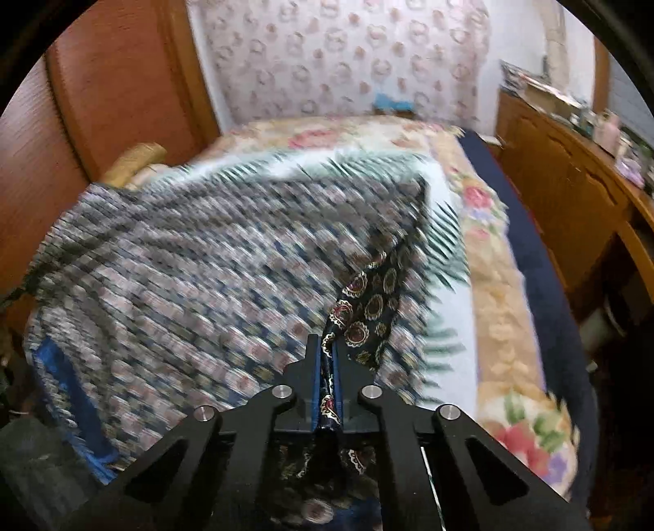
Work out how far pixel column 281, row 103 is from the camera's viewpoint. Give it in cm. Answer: 181.9 centimetres
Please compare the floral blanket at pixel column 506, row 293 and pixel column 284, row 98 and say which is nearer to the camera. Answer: The floral blanket at pixel column 506, row 293
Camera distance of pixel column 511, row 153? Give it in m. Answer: 1.336 metres
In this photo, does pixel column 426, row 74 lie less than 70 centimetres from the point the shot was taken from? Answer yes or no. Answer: No
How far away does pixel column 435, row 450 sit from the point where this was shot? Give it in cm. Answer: 6.1 centimetres
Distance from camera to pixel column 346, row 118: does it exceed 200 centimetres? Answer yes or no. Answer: No
